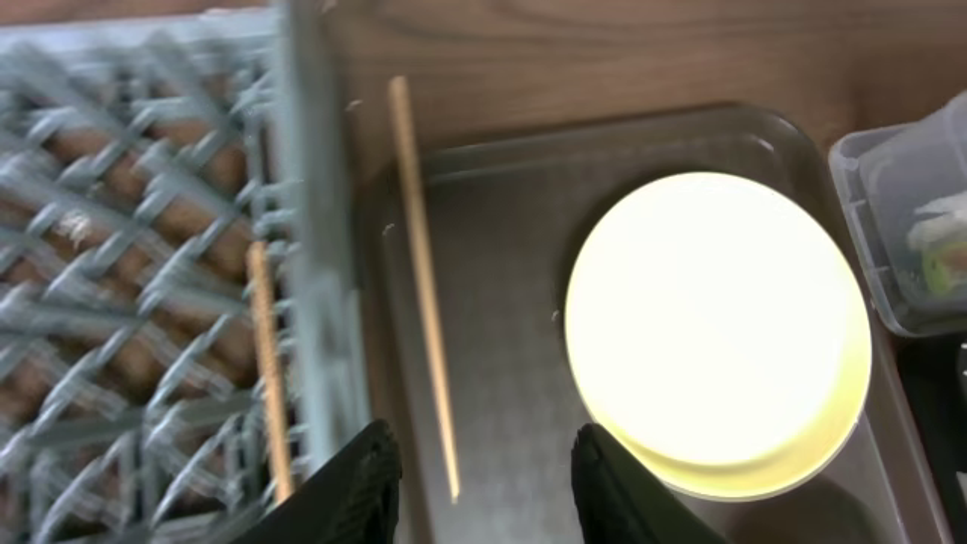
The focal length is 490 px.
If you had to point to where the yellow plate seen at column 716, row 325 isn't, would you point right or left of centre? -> left
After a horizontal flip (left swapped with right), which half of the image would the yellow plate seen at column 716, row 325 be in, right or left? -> left
